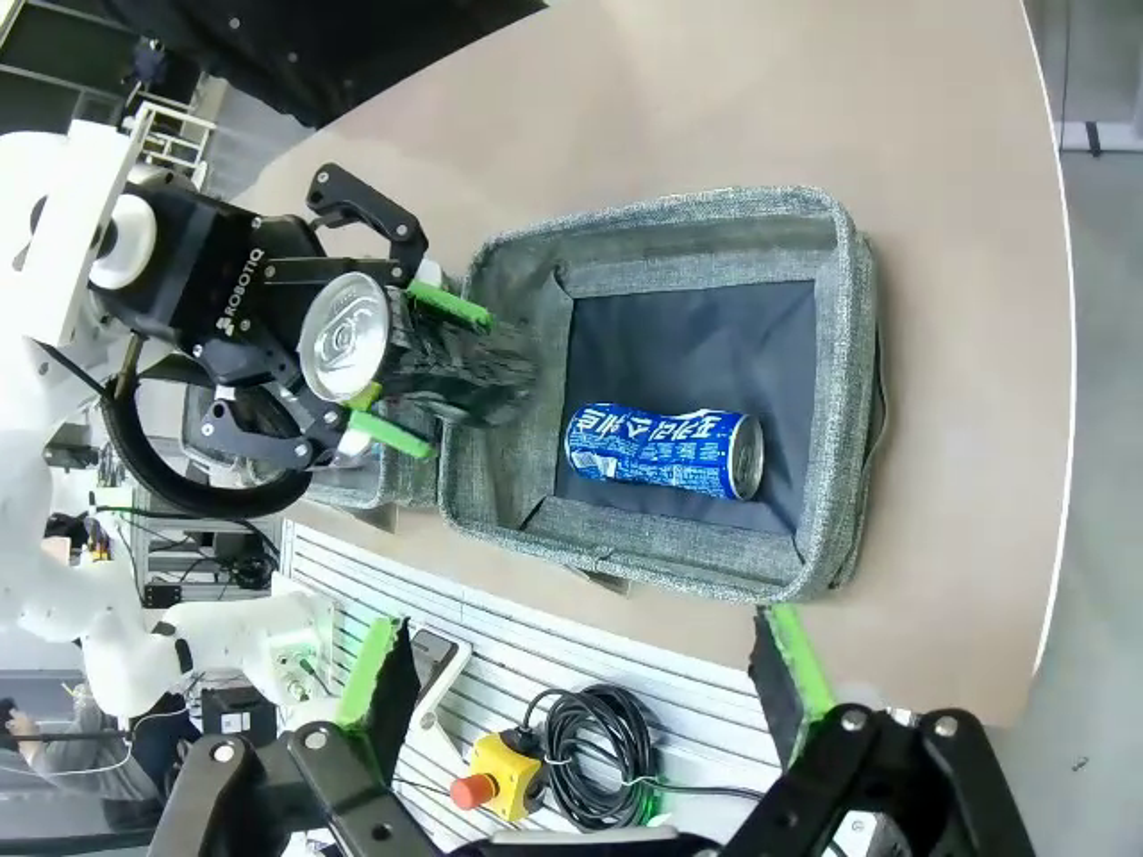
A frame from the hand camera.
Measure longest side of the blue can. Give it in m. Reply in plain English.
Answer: It measures roughly 0.135 m.
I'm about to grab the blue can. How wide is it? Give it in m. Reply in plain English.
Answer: About 0.044 m across.
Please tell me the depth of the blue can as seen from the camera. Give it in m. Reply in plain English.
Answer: 0.373 m, roughly.
